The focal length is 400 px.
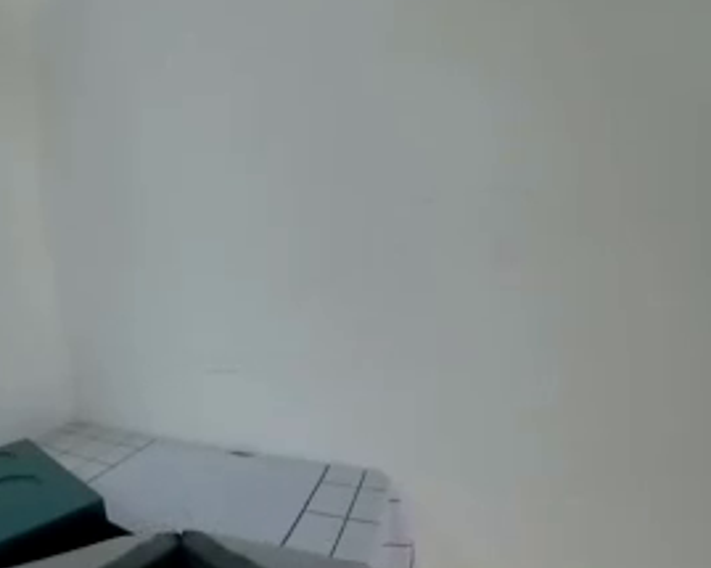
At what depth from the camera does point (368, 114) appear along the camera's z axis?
495 millimetres

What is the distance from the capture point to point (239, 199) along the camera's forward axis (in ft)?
1.74

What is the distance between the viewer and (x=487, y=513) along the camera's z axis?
48.6 cm

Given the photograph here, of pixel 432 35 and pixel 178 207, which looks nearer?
pixel 432 35

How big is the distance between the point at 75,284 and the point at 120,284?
0.12 meters

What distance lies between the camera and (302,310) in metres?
0.52

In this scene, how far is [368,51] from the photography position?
491 millimetres

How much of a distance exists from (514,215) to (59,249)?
2.350ft

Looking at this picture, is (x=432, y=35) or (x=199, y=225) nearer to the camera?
(x=432, y=35)

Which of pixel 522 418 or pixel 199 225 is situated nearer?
pixel 522 418

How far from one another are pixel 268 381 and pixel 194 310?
15.3 cm

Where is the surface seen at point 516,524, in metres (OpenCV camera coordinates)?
(0.224, 0.287, 0.479)

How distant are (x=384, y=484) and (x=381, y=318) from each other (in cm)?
20.3

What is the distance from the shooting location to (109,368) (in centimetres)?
58.9

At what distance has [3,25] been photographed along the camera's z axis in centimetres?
51.3

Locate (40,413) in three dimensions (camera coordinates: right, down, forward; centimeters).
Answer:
(-55.5, 23.3, 54.2)

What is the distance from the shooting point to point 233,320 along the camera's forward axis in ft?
1.78

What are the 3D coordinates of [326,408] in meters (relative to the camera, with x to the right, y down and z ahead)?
(-0.032, 0.162, 0.522)

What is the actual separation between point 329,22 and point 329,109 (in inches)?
4.69

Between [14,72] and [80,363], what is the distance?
1.960 ft

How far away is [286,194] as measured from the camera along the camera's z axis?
519 millimetres
